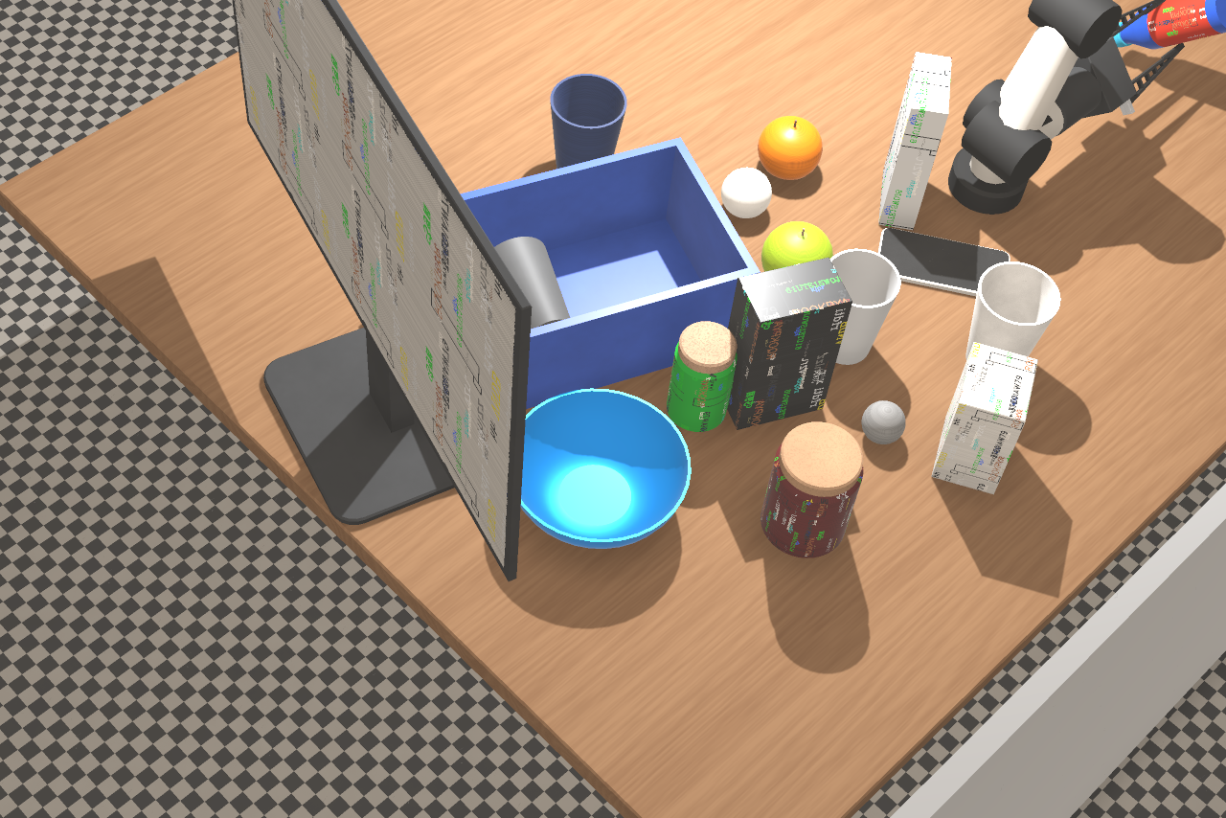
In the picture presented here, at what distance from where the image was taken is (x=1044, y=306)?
191.4 cm

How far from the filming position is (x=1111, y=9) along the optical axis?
1.922m

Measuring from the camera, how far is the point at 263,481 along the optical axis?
255.7 cm

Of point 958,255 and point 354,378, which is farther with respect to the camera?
point 958,255

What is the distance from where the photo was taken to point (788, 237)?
6.438 feet

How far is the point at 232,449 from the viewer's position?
8.477 ft

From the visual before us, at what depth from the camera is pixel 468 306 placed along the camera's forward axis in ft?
4.620

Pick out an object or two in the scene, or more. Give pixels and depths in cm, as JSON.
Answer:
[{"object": "ball", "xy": [746, 193], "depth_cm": 202.4}]

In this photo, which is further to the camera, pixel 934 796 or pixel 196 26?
pixel 196 26

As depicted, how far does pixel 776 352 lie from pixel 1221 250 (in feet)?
2.036

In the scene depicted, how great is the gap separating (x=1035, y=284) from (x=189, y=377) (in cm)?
88.4

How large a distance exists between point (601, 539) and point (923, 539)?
337 mm

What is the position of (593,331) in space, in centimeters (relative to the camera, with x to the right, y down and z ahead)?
(-2.0, -7.7, 182.9)

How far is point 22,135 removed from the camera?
2.905m

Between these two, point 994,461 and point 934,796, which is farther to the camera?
point 994,461

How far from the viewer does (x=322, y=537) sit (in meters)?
2.510

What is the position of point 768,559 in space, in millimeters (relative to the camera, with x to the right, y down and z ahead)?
(153, 148, 1804)

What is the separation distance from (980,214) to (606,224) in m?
0.434
